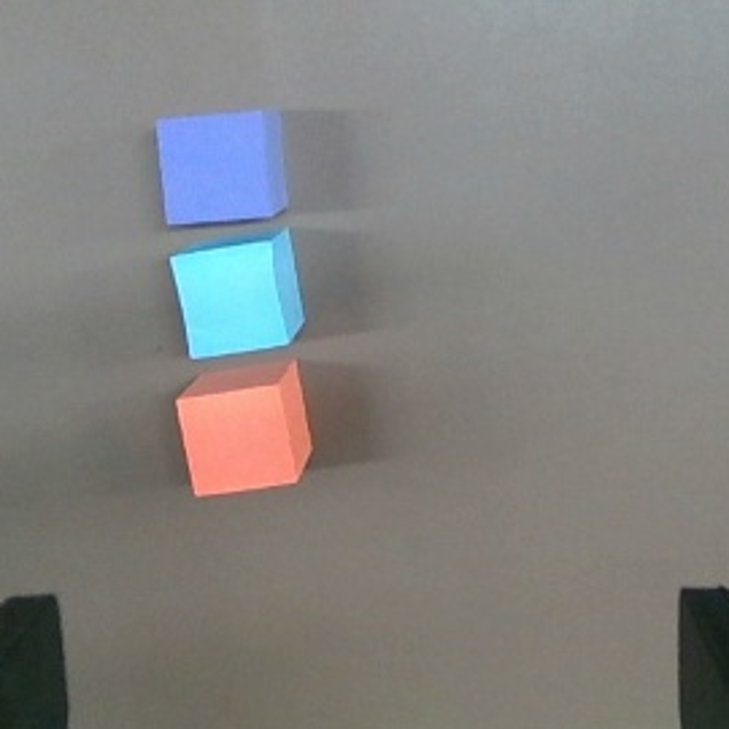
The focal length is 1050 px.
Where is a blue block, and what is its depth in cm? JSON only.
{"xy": [222, 163], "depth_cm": 58.7}
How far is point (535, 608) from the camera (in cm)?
68.3
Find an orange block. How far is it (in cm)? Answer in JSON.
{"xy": [247, 414], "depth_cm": 60.5}
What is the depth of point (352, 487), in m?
0.675
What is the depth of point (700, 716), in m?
0.142
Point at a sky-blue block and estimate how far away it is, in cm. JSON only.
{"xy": [238, 298], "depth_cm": 59.6}
